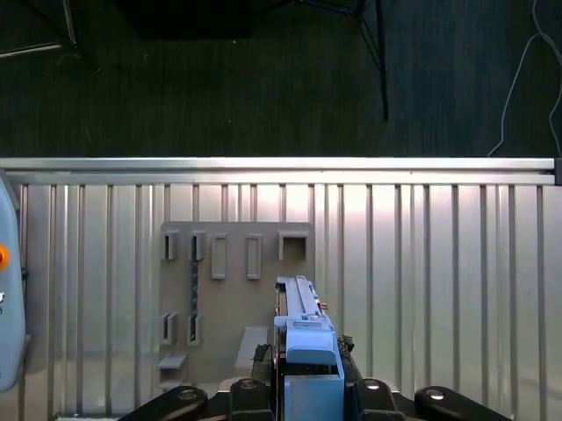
So how far away from us is the grey fixture plate seen at <228, 298> in this picture? No need to be exact. Answer: 0.5 m
How far is pixel <95, 59> from me, looking through this camera? No need to be exact. Answer: 1.3 m
ok so pixel <107, 89> and the disk seen at <303, 329>, which one is further away from the camera in this shot Answer: pixel <107, 89>
Which one is more in the foreground, pixel <524, 74> or pixel <152, 306>? Answer: pixel <152, 306>
Please report the distance between the lens and pixel <477, 40>. No need to be exact. Answer: 1.3 m
